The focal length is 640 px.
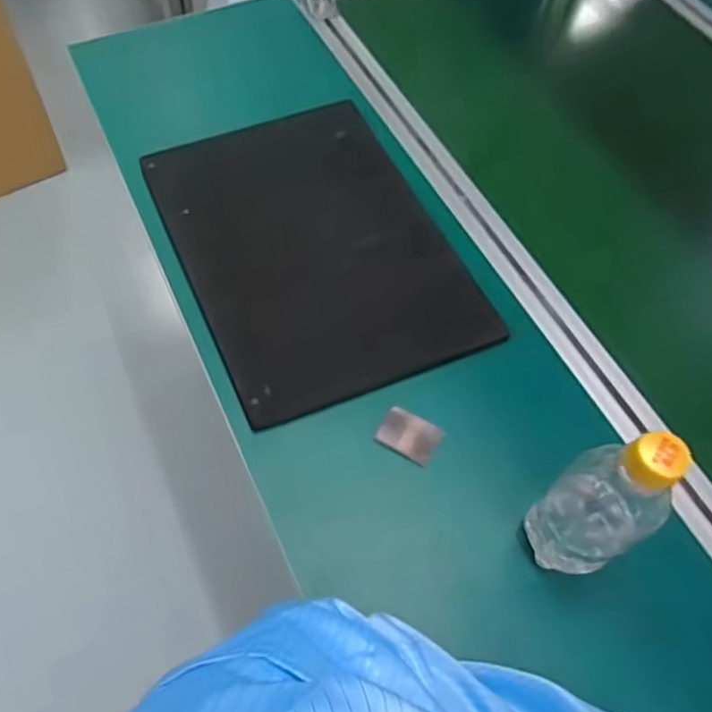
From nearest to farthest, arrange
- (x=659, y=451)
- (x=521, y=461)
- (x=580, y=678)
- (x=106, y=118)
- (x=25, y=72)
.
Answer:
(x=659, y=451) < (x=580, y=678) < (x=521, y=461) < (x=106, y=118) < (x=25, y=72)

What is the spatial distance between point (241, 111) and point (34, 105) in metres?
1.15

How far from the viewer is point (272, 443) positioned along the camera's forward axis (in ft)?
1.72

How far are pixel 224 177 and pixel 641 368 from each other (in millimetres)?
525

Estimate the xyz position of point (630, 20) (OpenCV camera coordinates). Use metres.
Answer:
(0.375, -0.462, 0.979)

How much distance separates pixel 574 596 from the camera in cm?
48.4

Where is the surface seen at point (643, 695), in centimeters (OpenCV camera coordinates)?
(19.6, 23.5, 44.6)

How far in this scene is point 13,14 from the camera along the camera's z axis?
7.262 ft

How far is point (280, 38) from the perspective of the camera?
0.85 m

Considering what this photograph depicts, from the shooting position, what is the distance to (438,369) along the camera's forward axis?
57.3 centimetres

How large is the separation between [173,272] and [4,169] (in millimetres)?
1344

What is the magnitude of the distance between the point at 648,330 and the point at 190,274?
0.52 meters

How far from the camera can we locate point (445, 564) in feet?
1.65

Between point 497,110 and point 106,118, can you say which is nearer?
point 106,118

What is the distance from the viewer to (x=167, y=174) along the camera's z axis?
68.2 cm

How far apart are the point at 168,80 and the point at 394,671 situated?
0.72m

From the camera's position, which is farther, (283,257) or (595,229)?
(595,229)

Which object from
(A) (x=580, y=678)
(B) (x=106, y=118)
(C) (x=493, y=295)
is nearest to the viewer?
(A) (x=580, y=678)

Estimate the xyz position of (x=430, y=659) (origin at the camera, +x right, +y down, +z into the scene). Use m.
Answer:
(0.046, 0.192, 0.396)

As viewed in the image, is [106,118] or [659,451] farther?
[106,118]

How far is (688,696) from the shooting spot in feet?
1.48

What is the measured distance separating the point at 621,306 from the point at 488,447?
1.145ft

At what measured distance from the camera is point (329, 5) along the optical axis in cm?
87.2
